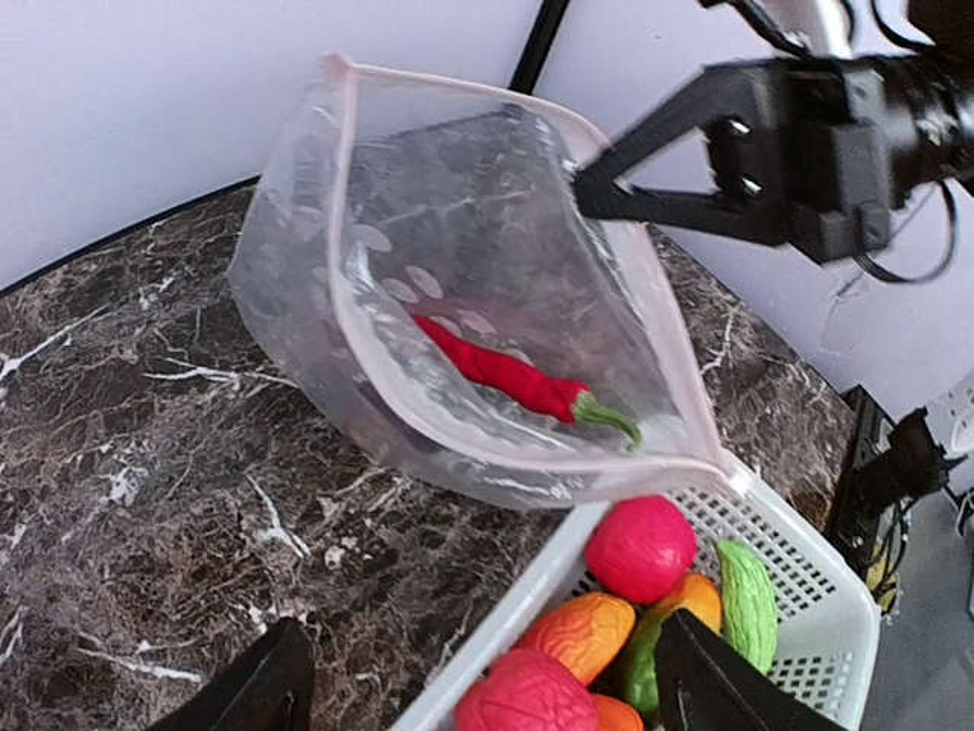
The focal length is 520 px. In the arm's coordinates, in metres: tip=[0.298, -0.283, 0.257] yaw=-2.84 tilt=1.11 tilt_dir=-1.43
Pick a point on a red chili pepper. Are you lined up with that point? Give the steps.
Red chili pepper: at (481, 361)
Going straight down, the gripper lands at: (366, 691)
Error right in the image ~ 0.042 m
Error up in the image ~ 0.178 m
Image right, in the arm's axes = (cos(yaw), sin(yaw)) = (cos(-2.84), sin(-2.84)) = (-0.955, -0.297)
Image up, in the arm's axes = (-sin(yaw), cos(yaw)) = (0.297, -0.955)
Move = error right * image right + error up * image up = 0.042 * (-0.955, -0.297) + 0.178 * (0.297, -0.955) = (0.013, -0.182) m
New position = tip + move = (0.298, -0.283) + (0.013, -0.182) = (0.311, -0.465) m
Length of the move = sqrt(0.013**2 + (-0.182)**2) = 0.182 m
Lined up (within 0.02 m)? 0.182 >= 0.02, so no
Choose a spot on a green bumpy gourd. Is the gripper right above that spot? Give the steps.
Green bumpy gourd: at (749, 605)
Going straight down, the gripper lands at: (366, 691)
Error right in the image ~ 0.251 m
Error up in the image ~ 0.042 m
Image right, in the arm's axes = (cos(yaw), sin(yaw)) = (cos(-2.84), sin(-2.84)) = (-0.955, -0.297)
Image up, in the arm's axes = (-sin(yaw), cos(yaw)) = (0.297, -0.955)
Move = error right * image right + error up * image up = 0.251 * (-0.955, -0.297) + 0.042 * (0.297, -0.955) = (-0.227, -0.115) m
New position = tip + move = (0.298, -0.283) + (-0.227, -0.115) = (0.071, -0.398) m
Length of the move = sqrt((-0.227)**2 + (-0.115)**2) = 0.254 m
Lined up (within 0.02 m)? 0.254 >= 0.02, so no
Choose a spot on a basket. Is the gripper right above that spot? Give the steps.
Basket: at (827, 609)
Going straight down, the gripper lands at: (366, 691)
Error right in the image ~ 0.330 m
Error up in the image ~ 0.027 m
Image right, in the arm's axes = (cos(yaw), sin(yaw)) = (cos(-2.84), sin(-2.84)) = (-0.955, -0.297)
Image up, in the arm's axes = (-sin(yaw), cos(yaw)) = (0.297, -0.955)
Move = error right * image right + error up * image up = 0.330 * (-0.955, -0.297) + 0.027 * (0.297, -0.955) = (-0.307, -0.124) m
New position = tip + move = (0.298, -0.283) + (-0.307, -0.124) = (-0.009, -0.407) m
Length of the move = sqrt((-0.307)**2 + (-0.124)**2) = 0.331 m
Lined up (within 0.02 m)? 0.331 >= 0.02, so no
